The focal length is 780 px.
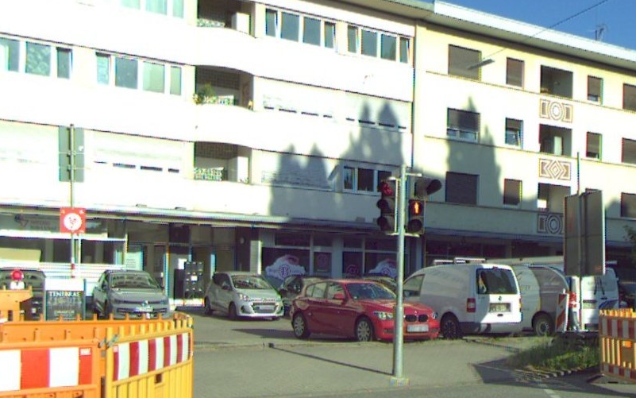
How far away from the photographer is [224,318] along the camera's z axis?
22.8m

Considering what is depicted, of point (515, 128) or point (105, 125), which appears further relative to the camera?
point (515, 128)

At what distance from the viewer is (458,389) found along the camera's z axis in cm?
1058

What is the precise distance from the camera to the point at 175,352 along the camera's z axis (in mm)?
7187

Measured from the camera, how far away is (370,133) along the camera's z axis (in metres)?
33.5

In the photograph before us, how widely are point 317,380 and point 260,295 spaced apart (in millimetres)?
13379

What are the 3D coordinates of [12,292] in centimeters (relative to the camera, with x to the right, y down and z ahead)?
(-532, 157, 1352)

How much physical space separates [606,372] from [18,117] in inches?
826

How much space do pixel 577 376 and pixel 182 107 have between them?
20.2 meters

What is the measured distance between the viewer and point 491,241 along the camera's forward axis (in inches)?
1565

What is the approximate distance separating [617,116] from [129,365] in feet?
131

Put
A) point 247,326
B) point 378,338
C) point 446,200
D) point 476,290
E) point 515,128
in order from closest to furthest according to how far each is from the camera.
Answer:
point 378,338 → point 476,290 → point 247,326 → point 446,200 → point 515,128

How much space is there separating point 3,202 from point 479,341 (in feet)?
52.7

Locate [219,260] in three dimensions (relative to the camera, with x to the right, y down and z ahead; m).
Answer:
(-4.04, 2.44, 32.05)

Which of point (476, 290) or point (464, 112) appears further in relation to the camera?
point (464, 112)

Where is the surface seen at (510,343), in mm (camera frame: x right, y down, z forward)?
(4030, 2910, 16196)

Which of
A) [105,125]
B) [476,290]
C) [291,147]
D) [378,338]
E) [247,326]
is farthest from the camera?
[291,147]

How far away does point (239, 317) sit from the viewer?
77.6 ft

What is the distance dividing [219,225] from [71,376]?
84.4 ft

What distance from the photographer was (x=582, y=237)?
15.6 meters

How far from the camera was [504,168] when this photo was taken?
37.2 m

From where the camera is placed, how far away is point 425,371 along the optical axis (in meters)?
12.5

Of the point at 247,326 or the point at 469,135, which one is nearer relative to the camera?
the point at 247,326
